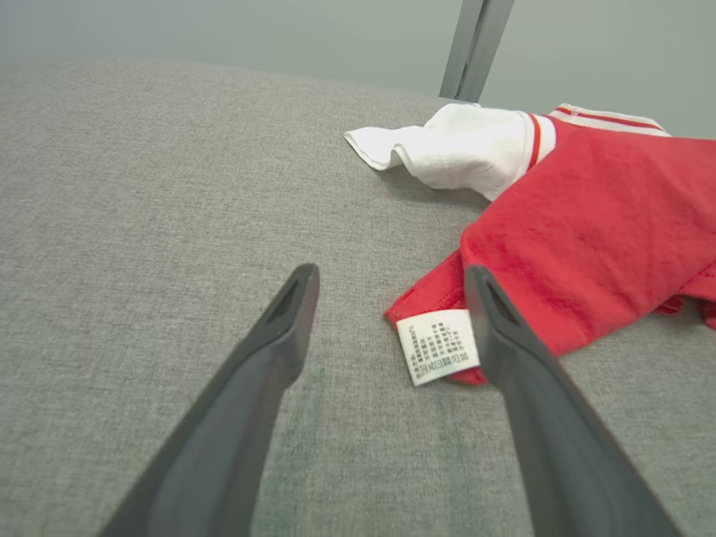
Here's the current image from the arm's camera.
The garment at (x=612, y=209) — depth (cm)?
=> about 15.2 cm
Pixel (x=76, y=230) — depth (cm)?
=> about 16.9 cm
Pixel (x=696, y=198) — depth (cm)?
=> about 14.8 cm
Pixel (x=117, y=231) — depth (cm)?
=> about 17.1 cm
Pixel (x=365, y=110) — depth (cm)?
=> about 29.0 cm
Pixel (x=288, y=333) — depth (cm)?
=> about 8.1 cm
